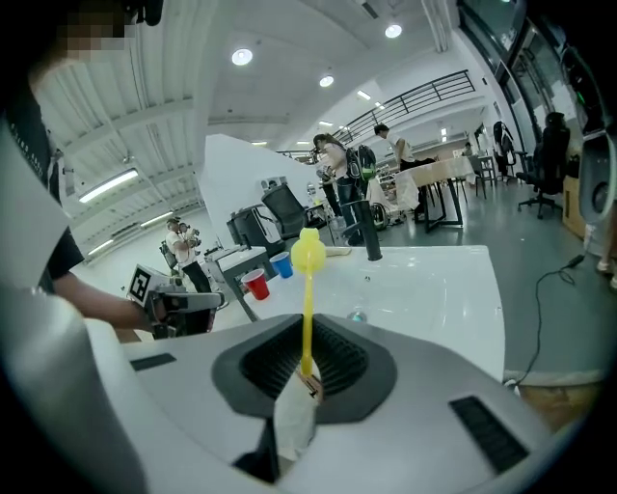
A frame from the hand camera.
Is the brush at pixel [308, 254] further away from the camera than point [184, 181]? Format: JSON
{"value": false}
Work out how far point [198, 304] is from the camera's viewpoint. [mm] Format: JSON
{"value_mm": 193}
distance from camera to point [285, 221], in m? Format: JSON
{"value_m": 1.763}
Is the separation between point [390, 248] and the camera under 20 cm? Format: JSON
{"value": false}
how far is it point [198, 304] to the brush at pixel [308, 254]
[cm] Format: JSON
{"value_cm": 20.6}
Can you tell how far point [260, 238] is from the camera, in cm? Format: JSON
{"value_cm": 271.7}
